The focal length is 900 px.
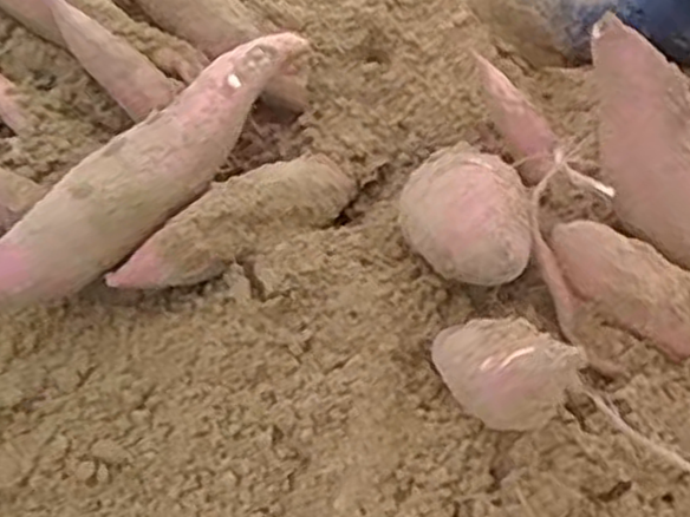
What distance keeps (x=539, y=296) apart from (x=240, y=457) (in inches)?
8.43

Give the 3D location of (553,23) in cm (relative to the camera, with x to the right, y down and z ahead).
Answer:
(17.3, -19.6, 74.4)

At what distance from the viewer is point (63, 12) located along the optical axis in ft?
2.294

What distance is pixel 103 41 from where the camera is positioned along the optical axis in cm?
70.2

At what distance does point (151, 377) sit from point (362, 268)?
16.0 cm

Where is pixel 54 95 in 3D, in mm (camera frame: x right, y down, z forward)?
(-227, -128, 712)

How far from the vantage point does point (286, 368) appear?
1.900ft

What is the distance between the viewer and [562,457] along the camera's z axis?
50.1cm

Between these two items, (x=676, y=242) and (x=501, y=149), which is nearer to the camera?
(x=676, y=242)

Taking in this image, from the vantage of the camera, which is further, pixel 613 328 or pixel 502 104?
pixel 502 104

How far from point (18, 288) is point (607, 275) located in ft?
1.226

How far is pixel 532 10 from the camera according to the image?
745 millimetres

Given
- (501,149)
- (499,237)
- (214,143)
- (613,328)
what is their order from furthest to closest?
(501,149), (214,143), (613,328), (499,237)

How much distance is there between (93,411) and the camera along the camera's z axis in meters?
0.614

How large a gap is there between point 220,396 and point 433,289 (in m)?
0.156

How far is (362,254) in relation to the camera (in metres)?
0.635

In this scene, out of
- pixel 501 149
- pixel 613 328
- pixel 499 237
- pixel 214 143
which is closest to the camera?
pixel 499 237

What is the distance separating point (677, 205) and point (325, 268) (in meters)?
0.230

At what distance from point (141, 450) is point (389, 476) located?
172 millimetres

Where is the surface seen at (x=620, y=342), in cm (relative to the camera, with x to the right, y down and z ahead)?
(16.7, 5.1, 54.4)

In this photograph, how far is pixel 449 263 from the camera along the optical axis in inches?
20.52

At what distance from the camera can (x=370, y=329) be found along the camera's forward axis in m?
0.571

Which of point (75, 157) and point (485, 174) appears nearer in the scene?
point (485, 174)
